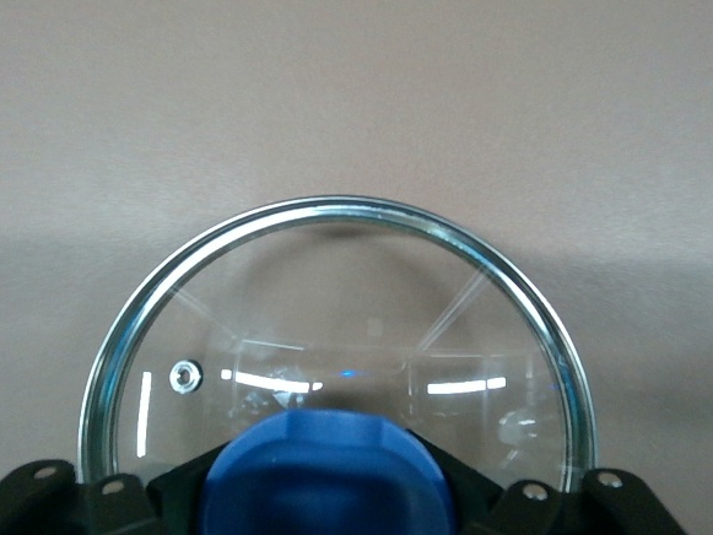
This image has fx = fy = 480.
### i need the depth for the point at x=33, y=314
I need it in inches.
Approx. 8.2 inches

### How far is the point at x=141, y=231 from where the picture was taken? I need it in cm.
Approx. 20.6 centimetres

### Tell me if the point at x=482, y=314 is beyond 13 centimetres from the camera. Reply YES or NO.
YES

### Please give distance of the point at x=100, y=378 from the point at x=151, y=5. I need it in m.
Approx. 0.155 metres

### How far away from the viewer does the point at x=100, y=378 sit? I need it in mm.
Approx. 164 millimetres

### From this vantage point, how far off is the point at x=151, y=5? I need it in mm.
Approx. 204 millimetres

